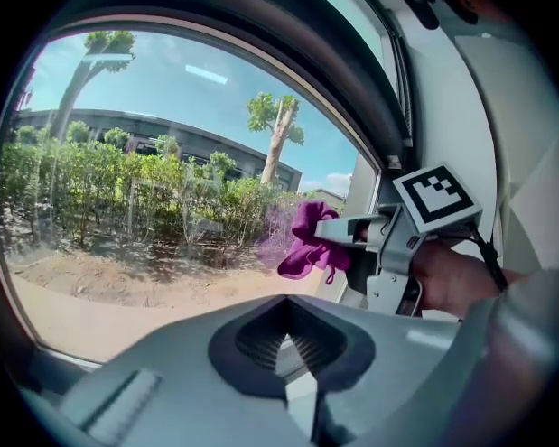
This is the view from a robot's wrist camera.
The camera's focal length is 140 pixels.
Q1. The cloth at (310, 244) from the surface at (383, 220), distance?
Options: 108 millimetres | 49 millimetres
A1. 108 millimetres

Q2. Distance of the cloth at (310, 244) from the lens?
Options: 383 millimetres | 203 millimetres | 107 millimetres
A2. 203 millimetres

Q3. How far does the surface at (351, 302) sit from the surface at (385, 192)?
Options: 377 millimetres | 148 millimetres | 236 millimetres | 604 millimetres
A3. 377 millimetres

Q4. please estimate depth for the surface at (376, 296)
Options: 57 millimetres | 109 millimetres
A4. 109 millimetres

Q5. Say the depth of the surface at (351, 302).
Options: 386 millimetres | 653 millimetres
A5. 386 millimetres

